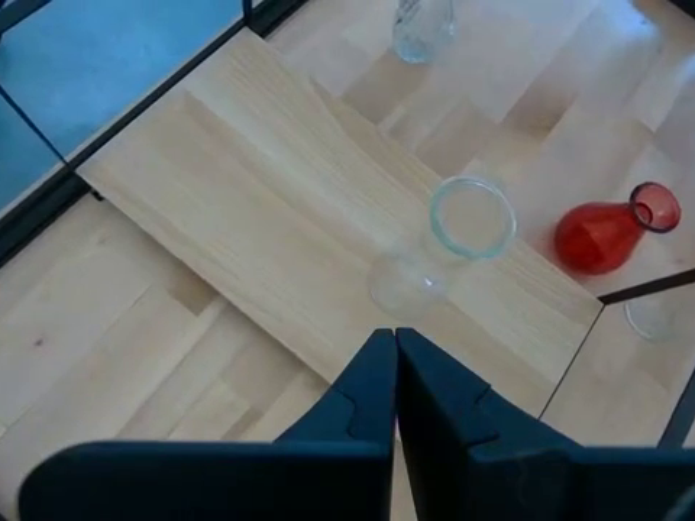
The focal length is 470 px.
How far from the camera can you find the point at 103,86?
52.98 inches

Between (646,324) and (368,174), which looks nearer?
(368,174)

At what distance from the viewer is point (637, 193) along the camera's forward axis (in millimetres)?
370

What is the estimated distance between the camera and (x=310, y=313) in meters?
0.360

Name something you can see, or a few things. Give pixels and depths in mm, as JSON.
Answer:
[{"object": "shelf", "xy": [314, 217], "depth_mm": 383}]

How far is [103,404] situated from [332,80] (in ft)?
1.178

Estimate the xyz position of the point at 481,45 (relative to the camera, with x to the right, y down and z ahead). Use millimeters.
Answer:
(147, -237, 516)

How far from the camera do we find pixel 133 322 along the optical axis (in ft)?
1.242

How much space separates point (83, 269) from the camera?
0.384m

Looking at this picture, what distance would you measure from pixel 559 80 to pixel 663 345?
29.9 centimetres

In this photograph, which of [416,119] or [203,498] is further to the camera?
[416,119]

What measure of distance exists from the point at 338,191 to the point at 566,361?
0.765 feet

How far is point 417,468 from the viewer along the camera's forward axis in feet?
0.271

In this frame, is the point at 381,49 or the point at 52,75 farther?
the point at 52,75

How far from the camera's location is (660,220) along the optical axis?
0.365m

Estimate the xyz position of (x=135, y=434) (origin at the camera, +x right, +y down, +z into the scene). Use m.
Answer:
(-0.163, 0.134, 0.356)

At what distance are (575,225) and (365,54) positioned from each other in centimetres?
27.0

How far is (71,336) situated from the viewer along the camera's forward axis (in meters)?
0.368
